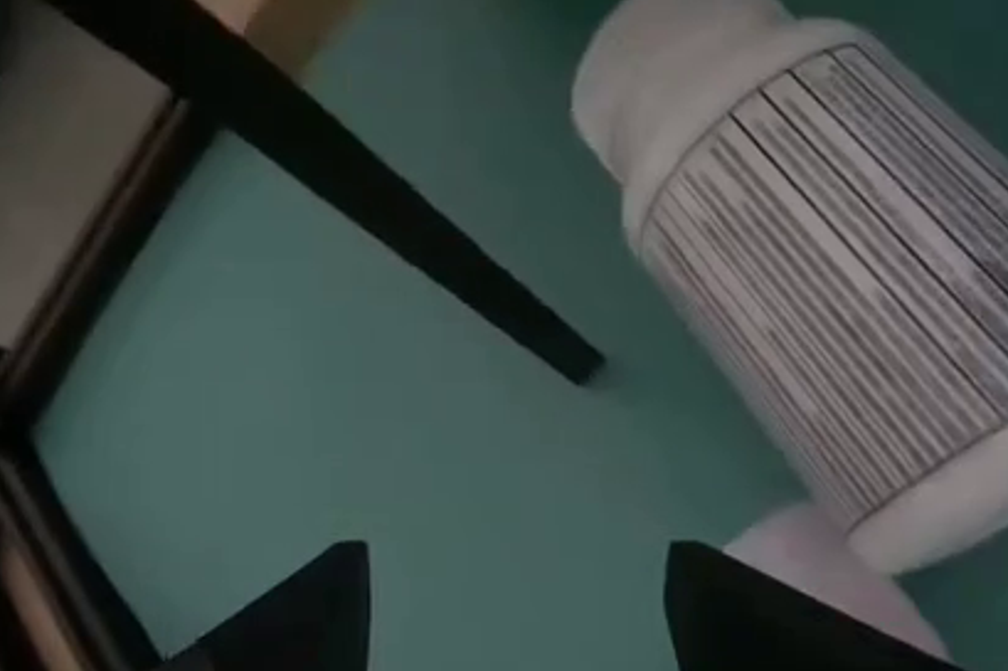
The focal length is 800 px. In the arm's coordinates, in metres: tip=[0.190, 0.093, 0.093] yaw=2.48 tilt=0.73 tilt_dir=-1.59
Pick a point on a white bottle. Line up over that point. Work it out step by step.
White bottle: pixel (959, 361)
Where the gripper would land: (691, 597)
Gap right in the picture ≈ 0.059 m
Gap up in the picture ≈ 0.036 m
Picture right, in the arm's axes = (cos(yaw), sin(yaw)) = (cos(2.48), sin(2.48)) = (-0.789, 0.614)
Picture up, in the arm's axes = (-sin(yaw), cos(yaw)) = (-0.614, -0.789)
Move = gap right * picture right + gap up * picture up = 0.059 * (-0.789, 0.614) + 0.036 * (-0.614, -0.789) = (-0.069, 0.008) m
Goal = tip + move = (0.190, 0.093) + (-0.069, 0.008) = (0.121, 0.101) m
Distance to move = sqrt((-0.069)^2 + 0.008^2) = 0.069 m
Already lined up (within 0.02 m)? 0.069 >= 0.02, so no
